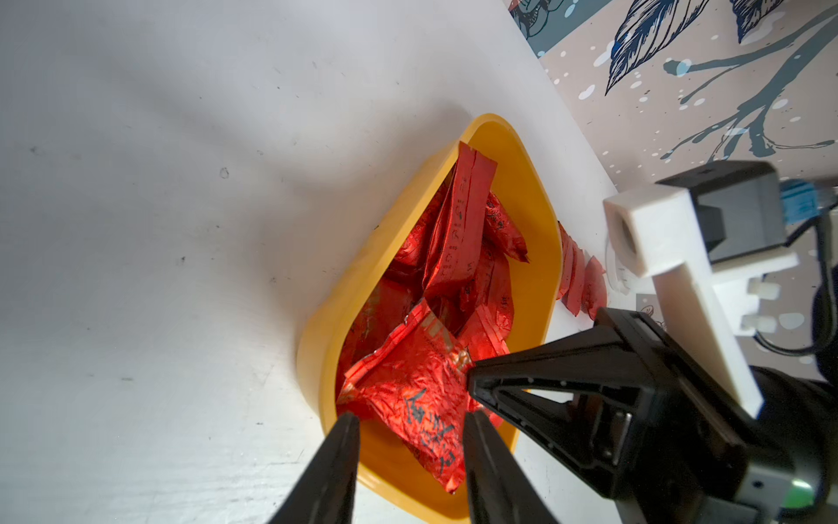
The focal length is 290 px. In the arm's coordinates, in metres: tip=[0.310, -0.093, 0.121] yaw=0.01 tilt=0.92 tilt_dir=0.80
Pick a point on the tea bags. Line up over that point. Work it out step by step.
Tea bags: at (408, 394)
Going straight down, the gripper lands at: (290, 366)
Offset right in the picture ~ 0.033 m
Offset up in the picture ~ -0.007 m
Picture right, in the arm's axes = (cos(yaw), sin(yaw)) = (cos(0.01), sin(0.01)) = (1.000, 0.010)
Picture up, in the arm's axes = (-sin(yaw), cos(yaw)) = (-0.010, 1.000)
Move = offset right * picture right + offset up * picture up = 0.033 * (1.000, 0.010) + (-0.007) * (-0.010, 1.000) = (0.033, -0.007) m
Goal = tip + move = (0.310, -0.093) + (0.033, -0.007) = (0.343, -0.100) m
Distance to move = sqrt(0.033**2 + (-0.007)**2) = 0.034 m
Lined up before moving (within 0.02 m)? 0.034 >= 0.02, so no
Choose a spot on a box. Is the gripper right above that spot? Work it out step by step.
Box: at (530, 190)
Going straight down, the gripper lands at: (290, 366)
Offset right in the picture ~ 0.186 m
Offset up in the picture ~ 0.127 m
Picture right, in the arm's axes = (cos(yaw), sin(yaw)) = (cos(0.01), sin(0.01)) = (1.000, 0.010)
Picture up, in the arm's axes = (-sin(yaw), cos(yaw)) = (-0.010, 1.000)
Move = offset right * picture right + offset up * picture up = 0.186 * (1.000, 0.010) + 0.127 * (-0.010, 1.000) = (0.185, 0.129) m
Goal = tip + move = (0.310, -0.093) + (0.185, 0.129) = (0.495, 0.036) m
Distance to move = sqrt(0.185**2 + 0.129**2) = 0.226 m
Lined up (within 0.02 m)? 0.226 >= 0.02, so no
